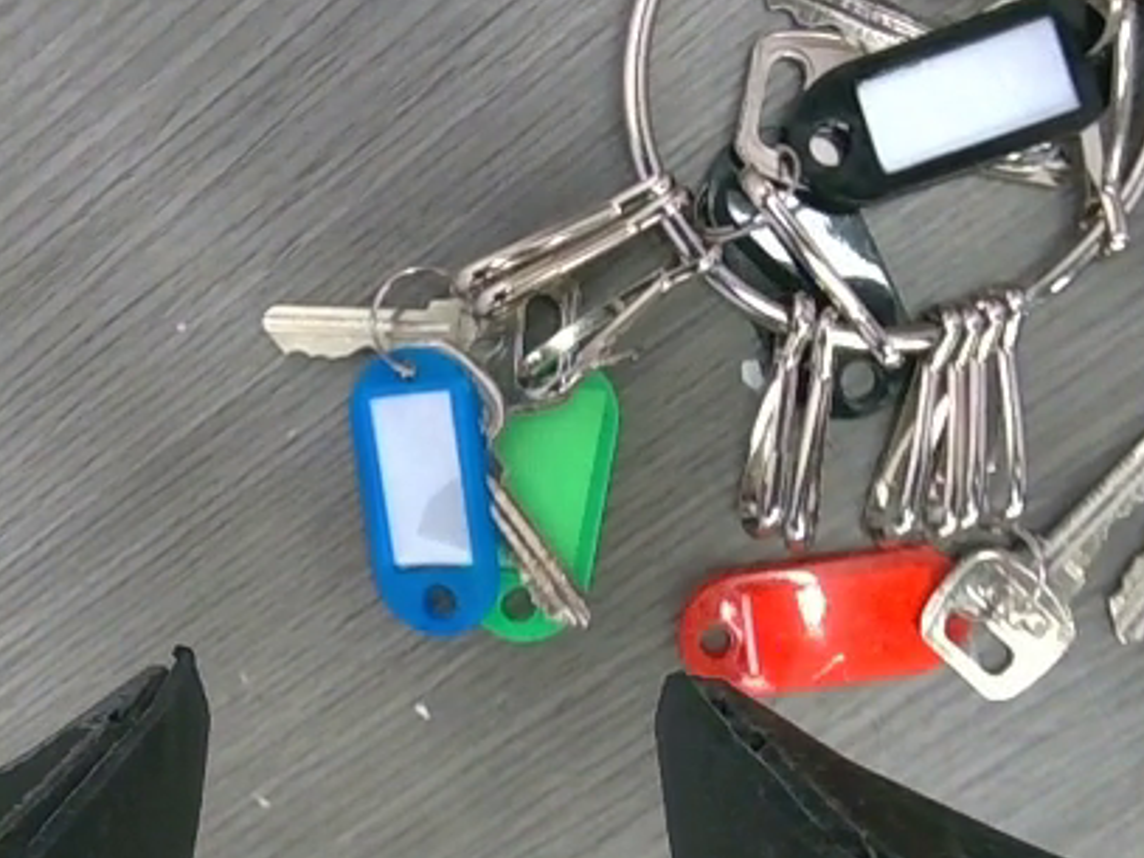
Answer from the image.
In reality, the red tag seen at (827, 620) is 2.2 centimetres wide.
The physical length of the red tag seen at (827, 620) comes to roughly 4.0 centimetres.
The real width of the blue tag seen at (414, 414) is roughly 2.2 centimetres.
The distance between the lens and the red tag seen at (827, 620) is 18.3 centimetres.
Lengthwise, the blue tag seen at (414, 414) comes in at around 4.8 centimetres.
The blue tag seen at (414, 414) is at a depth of 17.9 centimetres.
